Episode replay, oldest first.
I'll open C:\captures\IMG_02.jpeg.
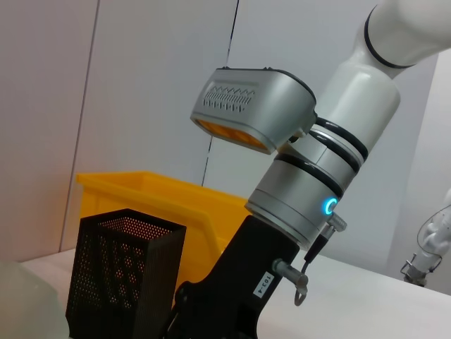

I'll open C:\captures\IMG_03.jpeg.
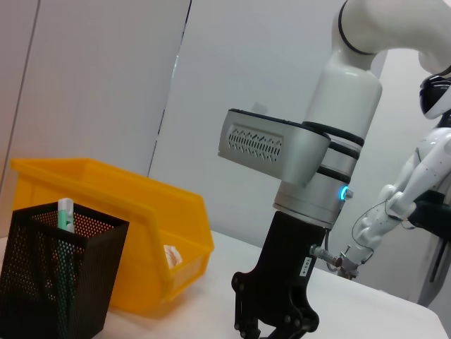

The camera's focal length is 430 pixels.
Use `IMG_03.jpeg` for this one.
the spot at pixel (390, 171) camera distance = 236.6 centimetres.
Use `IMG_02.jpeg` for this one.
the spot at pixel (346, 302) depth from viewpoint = 61.0 centimetres.
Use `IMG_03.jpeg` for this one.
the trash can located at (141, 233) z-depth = 43.7 centimetres.
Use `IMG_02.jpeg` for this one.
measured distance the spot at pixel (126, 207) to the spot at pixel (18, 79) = 18.0 centimetres.
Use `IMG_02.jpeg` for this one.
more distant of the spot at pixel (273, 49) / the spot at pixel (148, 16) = The spot at pixel (273, 49).
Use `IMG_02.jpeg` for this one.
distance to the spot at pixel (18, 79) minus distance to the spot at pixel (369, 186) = -36.3 centimetres.
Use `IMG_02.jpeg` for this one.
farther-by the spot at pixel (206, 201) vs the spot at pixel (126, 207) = 9.7 centimetres.
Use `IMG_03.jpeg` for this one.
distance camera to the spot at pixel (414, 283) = 205.7 centimetres.
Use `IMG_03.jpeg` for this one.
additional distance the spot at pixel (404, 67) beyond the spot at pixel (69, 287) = 196.4 centimetres.
